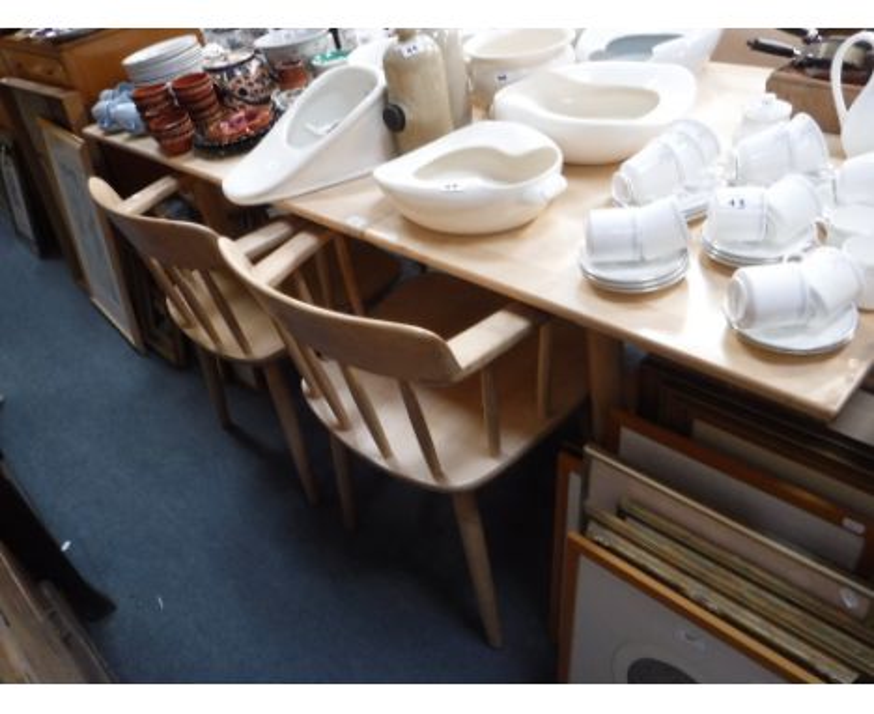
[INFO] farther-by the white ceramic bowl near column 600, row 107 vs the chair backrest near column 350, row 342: 0.4 meters
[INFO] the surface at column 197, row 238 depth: 1.7 meters
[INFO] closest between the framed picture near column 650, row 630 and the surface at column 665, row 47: the framed picture near column 650, row 630
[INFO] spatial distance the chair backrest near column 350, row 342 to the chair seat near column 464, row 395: 0.4 meters
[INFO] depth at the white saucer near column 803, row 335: 1.3 meters
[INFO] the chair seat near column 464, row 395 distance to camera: 1.7 meters
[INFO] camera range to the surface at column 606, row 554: 1.5 meters
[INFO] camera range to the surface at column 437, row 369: 1.4 meters
